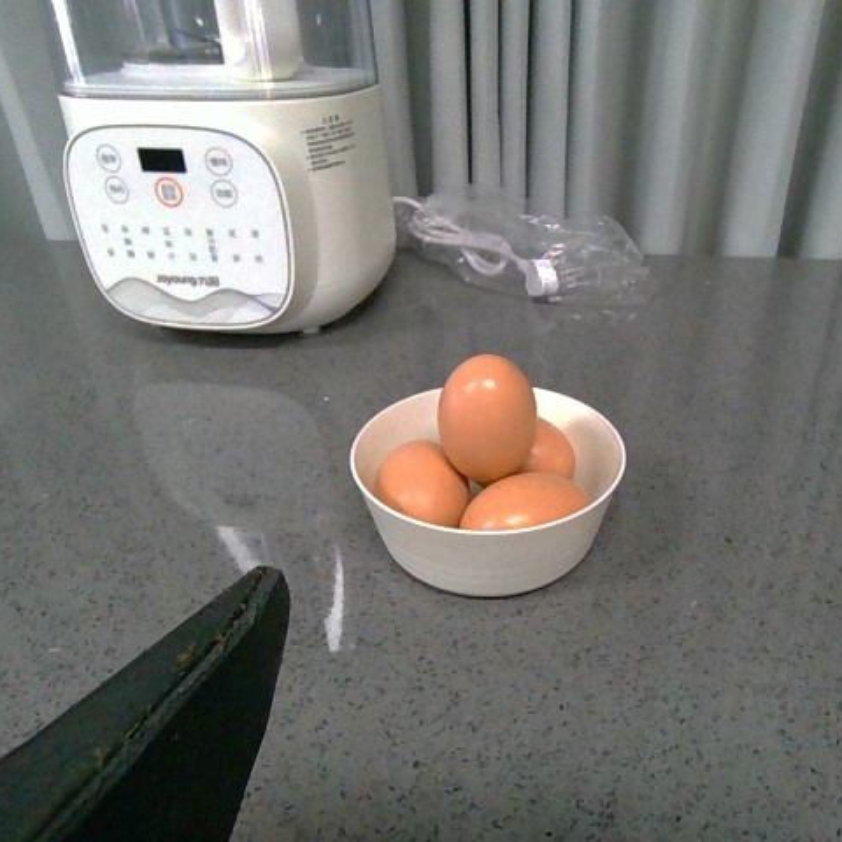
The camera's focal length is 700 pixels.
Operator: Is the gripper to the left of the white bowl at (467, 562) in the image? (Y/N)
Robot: N
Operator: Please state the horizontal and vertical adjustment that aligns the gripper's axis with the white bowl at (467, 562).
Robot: left by 0.021 m / down by 0.108 m
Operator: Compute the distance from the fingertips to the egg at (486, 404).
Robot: roughly 0.182 m
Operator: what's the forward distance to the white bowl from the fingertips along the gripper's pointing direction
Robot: roughly 0.130 m
